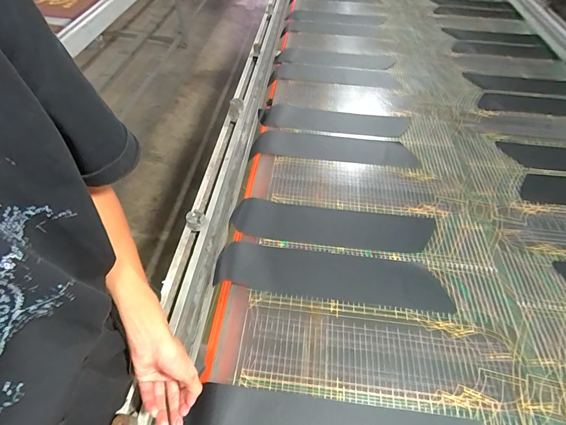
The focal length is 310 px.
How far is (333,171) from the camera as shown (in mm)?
831

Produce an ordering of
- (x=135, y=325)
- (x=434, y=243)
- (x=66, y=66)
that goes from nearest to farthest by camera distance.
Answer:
(x=66, y=66)
(x=135, y=325)
(x=434, y=243)

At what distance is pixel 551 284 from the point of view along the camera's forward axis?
0.66 metres

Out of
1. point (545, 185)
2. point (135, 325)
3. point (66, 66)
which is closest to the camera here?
point (66, 66)

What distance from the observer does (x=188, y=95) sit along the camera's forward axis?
2530 mm

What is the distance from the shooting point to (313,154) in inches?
35.53

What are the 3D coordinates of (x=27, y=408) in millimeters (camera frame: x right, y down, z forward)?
(-220, 168, 270)

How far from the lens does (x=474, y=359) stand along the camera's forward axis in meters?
0.56

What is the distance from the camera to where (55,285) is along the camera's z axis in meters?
0.27

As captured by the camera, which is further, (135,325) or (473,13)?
(473,13)

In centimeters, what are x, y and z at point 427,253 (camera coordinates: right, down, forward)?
(31.4, 8.9, 68.8)

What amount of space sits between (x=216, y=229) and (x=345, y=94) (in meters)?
0.64

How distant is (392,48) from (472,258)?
40.65 inches

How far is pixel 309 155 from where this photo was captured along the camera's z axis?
2.971 ft

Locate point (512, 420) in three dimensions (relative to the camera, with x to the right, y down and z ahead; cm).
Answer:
(36.3, 33.0, 50.0)

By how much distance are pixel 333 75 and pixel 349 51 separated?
0.869 ft

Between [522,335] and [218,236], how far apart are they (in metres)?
0.62

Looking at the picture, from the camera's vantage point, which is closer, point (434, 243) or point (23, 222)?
point (23, 222)

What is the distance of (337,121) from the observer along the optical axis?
0.99m

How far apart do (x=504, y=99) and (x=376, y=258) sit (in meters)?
0.88

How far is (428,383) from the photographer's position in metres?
0.53

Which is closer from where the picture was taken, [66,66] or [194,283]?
[66,66]

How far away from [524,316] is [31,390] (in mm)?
767
